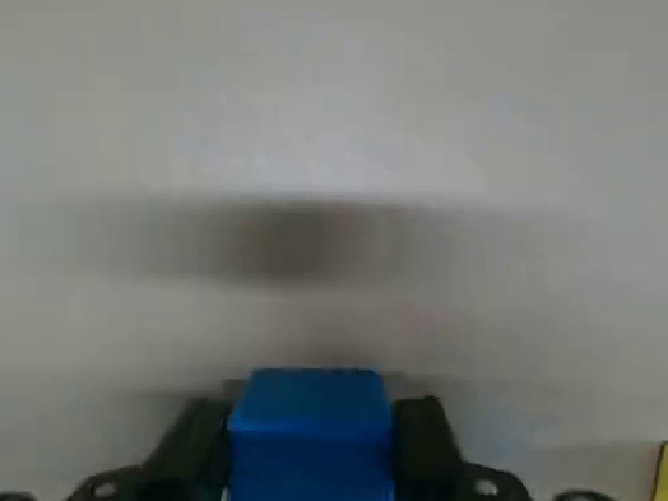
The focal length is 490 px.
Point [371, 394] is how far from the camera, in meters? roughly 0.159 meters
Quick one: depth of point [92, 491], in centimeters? roughly 9.6 centimeters
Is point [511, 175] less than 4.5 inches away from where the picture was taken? no
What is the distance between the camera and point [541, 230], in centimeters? roughly 18.2 centimeters
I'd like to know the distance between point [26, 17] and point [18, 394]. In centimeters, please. roughly 13.6 centimeters
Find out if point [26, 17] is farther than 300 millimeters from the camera no
